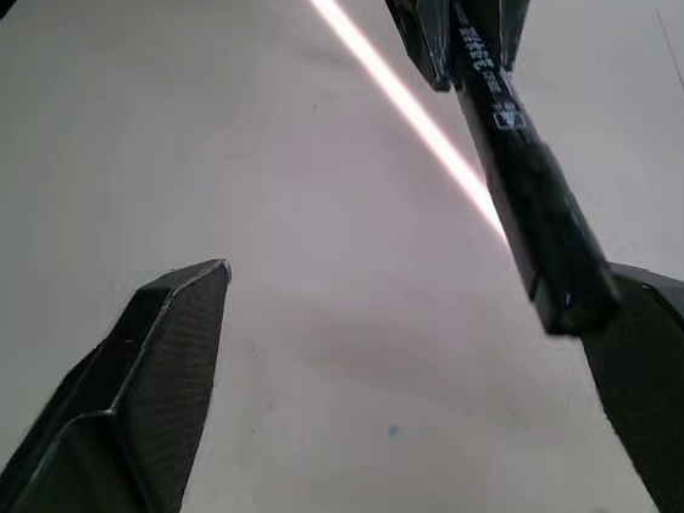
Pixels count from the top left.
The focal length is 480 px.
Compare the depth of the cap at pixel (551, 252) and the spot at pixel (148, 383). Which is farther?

the cap at pixel (551, 252)

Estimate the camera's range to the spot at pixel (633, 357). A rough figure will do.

8 cm

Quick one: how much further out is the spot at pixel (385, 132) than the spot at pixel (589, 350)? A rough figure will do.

15 cm

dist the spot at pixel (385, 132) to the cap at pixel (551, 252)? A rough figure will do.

16 cm

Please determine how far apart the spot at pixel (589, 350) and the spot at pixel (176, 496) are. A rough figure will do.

8 cm

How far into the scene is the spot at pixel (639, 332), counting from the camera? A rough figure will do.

8 cm

